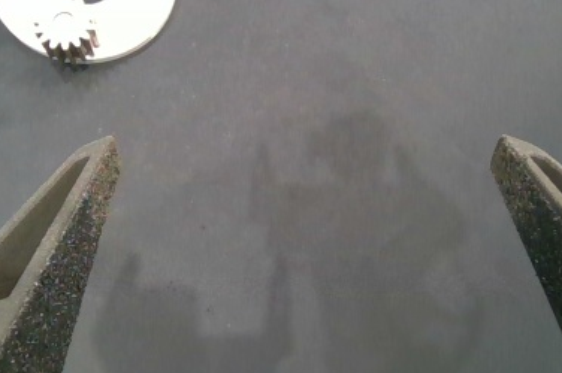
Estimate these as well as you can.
Q1. Estimate the small silvery planetary gear at (66, 33)'s real width, not how big it looks in the image. Give it in centimetres.
A1. Around 4.2 centimeters, I'd say.

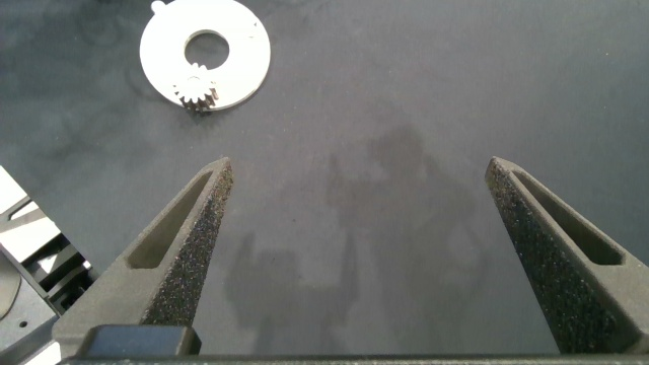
Q2. Estimate the gear at (195, 90)'s real width, not how big it looks in the image. Give it in centimetres.
A2. Around 3.6 centimeters, I'd say.

